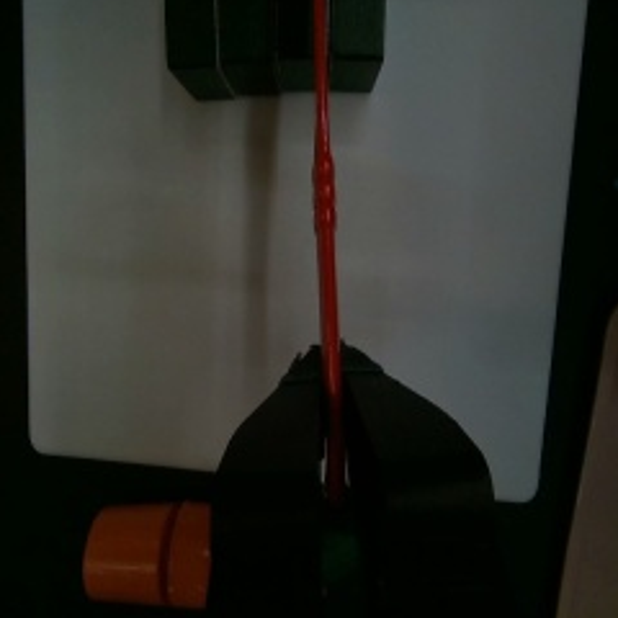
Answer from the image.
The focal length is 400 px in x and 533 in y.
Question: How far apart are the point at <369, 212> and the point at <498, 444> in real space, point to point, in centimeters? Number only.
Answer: 11.5

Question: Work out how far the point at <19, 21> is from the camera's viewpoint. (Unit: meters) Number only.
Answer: 0.202

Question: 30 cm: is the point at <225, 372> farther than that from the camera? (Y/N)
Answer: N

